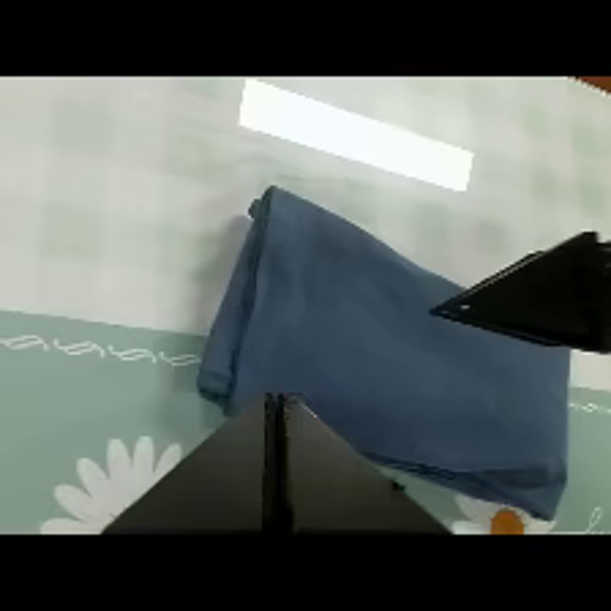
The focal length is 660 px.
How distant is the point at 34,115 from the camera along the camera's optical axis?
1.457ft

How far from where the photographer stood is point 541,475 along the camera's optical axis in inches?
21.82

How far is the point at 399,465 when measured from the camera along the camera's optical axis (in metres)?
0.503

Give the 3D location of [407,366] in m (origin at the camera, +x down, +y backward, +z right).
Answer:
(0.040, -0.521, 0.098)

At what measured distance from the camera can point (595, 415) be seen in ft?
2.082

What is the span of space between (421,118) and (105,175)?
12.55 inches

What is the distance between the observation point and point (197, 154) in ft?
1.636

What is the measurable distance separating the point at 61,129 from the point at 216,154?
0.379 ft

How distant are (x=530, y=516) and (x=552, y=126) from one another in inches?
16.62

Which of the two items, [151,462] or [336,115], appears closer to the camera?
[151,462]

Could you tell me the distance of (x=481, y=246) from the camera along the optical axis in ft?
2.029

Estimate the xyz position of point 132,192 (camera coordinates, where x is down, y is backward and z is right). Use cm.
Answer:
(-8.8, -46.4, -10.8)

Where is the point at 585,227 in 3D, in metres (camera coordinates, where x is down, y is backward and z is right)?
(-0.095, -0.701, 0.321)

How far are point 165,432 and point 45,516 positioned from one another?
88mm

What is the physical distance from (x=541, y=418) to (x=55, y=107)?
470 millimetres

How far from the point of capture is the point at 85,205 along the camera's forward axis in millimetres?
445

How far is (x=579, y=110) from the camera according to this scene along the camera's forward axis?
2.484ft

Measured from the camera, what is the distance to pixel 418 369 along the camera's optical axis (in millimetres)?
526

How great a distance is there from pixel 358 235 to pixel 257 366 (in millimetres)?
142
